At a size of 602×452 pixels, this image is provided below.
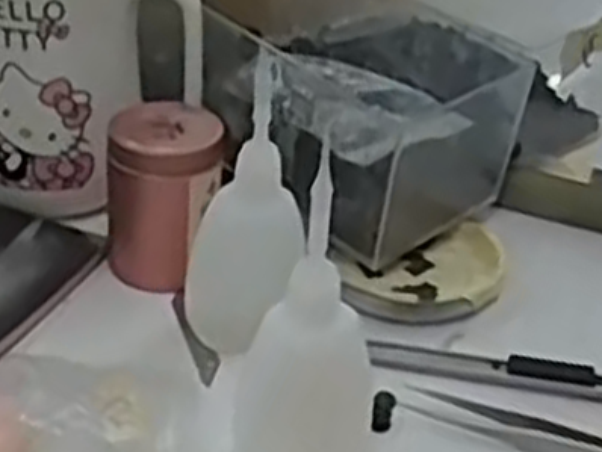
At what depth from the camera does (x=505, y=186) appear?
1.775 ft

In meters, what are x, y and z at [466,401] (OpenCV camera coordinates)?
(0.060, 0.063, 0.427)

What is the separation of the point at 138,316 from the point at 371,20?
0.23 metres

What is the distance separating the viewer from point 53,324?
0.44 meters

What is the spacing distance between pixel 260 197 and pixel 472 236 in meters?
0.13

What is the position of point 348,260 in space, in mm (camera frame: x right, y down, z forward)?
(20, 14, 489)

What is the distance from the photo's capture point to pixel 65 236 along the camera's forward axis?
49.3cm

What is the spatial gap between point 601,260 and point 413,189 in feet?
0.29

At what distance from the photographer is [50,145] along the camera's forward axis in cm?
49.0

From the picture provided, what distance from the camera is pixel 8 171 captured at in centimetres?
49.7

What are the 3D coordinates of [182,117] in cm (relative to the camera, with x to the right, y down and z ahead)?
(-4.7, -4.3, 46.4)

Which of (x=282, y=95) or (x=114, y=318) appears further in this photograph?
(x=282, y=95)

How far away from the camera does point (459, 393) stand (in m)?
0.43

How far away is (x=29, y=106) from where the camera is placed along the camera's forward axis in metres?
0.48

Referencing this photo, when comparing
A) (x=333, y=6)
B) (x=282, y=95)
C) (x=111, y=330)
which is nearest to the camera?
(x=111, y=330)

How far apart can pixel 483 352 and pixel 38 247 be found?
0.608 feet

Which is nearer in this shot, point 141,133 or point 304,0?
point 141,133

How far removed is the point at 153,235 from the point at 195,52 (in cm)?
8.5

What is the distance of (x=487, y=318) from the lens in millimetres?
472

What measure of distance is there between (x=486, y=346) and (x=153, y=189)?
143mm

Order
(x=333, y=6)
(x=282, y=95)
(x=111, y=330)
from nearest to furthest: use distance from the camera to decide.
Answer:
(x=111, y=330)
(x=282, y=95)
(x=333, y=6)

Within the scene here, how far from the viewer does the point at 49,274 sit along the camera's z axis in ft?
1.56

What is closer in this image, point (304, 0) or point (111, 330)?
point (111, 330)
